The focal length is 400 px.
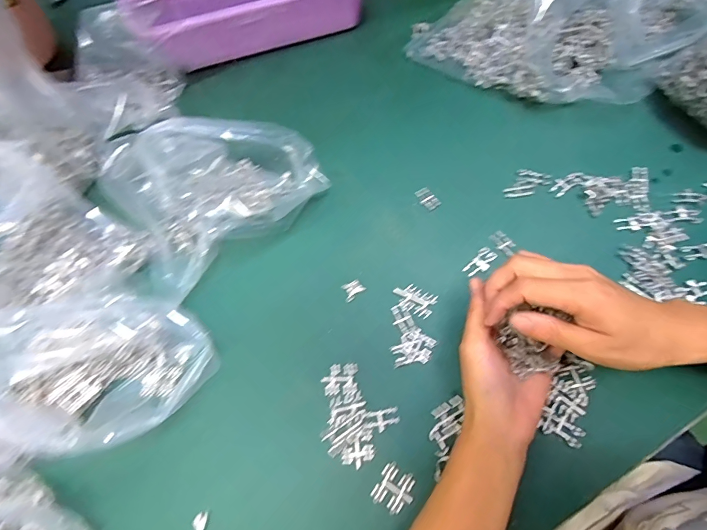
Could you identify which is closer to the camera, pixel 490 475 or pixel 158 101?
pixel 490 475

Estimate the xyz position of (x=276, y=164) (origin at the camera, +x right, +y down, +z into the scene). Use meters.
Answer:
(-0.082, -0.111, 0.452)

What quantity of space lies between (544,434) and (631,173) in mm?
295

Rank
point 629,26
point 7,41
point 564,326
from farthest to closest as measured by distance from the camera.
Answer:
point 629,26, point 7,41, point 564,326

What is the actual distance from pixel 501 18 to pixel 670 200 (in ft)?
0.954

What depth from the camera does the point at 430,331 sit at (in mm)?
366

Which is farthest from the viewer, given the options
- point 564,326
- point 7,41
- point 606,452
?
point 7,41

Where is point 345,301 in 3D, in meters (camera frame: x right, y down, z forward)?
(-0.006, 0.036, 0.393)

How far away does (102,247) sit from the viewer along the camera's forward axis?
0.430 meters

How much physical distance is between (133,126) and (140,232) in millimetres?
153

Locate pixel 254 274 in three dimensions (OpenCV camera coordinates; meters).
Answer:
(-0.096, 0.010, 0.410)

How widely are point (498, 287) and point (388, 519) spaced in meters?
0.198

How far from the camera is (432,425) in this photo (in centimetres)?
33.1

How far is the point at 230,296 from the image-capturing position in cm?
40.1

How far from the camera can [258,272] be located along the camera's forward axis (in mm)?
411

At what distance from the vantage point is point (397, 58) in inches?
20.59

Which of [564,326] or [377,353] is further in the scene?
[377,353]

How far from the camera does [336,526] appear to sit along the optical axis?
31.3 cm

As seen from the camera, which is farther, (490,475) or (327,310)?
(327,310)

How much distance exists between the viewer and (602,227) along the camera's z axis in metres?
0.390

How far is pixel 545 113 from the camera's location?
1.519 ft

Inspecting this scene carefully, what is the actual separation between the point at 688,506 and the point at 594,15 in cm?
50.7

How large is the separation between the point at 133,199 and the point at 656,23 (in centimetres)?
66.6
